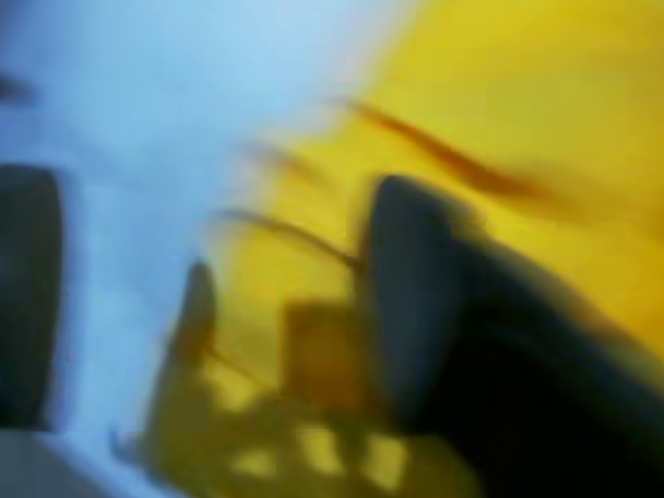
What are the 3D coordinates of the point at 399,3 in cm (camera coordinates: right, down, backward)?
(2.3, -9.2, -23.7)

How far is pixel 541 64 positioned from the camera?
0.761 ft

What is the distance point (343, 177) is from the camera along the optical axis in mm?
244

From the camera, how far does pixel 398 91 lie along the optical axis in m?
0.239

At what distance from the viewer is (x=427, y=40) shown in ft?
0.776

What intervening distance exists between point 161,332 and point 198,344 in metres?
0.019

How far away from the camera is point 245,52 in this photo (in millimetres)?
250

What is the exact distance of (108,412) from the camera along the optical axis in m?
0.273

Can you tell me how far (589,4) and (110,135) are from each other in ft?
0.636

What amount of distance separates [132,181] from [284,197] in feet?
0.239

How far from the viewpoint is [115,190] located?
266mm

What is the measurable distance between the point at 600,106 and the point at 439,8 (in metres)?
0.065

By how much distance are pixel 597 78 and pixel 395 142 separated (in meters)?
0.069

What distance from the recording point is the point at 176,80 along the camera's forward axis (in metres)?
0.258

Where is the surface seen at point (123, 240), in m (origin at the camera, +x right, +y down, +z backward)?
(-0.096, -0.004, -0.265)

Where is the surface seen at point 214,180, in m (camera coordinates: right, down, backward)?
(-0.051, -0.029, -0.255)

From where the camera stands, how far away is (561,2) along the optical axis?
0.755ft

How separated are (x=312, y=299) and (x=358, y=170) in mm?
55
